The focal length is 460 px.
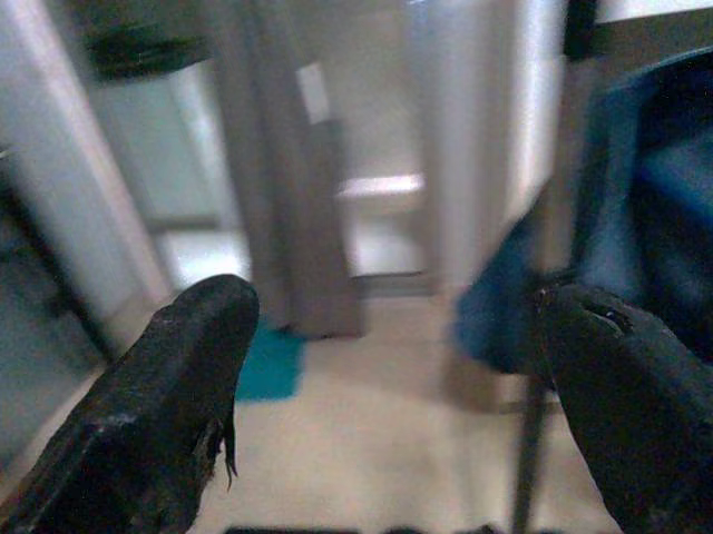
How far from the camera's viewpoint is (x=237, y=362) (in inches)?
3.32

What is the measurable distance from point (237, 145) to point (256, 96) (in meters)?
0.116

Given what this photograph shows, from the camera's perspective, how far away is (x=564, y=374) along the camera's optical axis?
0.288 ft

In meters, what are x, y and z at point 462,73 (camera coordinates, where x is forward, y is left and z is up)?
(0.953, -0.212, 0.409)

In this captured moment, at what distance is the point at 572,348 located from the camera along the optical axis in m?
0.085

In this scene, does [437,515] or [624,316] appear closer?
[624,316]

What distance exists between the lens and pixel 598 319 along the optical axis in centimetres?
7.9

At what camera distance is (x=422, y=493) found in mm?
895

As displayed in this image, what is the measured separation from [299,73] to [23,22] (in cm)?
69.3

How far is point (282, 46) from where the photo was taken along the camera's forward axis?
0.871 metres

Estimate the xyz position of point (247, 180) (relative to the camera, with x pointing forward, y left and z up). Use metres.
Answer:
(1.022, 0.256, 0.197)

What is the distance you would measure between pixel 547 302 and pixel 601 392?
0.077 ft

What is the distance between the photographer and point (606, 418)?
7.7 cm

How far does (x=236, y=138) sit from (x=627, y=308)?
988mm

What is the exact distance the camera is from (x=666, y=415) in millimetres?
64

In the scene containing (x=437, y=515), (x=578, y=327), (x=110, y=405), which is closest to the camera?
(x=110, y=405)

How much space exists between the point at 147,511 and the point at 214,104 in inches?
39.67

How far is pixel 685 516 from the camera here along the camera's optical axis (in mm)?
63

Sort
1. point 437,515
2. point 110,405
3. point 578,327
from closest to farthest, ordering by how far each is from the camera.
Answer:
point 110,405 < point 578,327 < point 437,515

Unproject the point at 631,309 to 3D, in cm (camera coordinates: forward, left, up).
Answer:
(7.9, -4.7, -0.7)

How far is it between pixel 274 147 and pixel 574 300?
0.955 m

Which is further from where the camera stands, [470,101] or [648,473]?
[470,101]
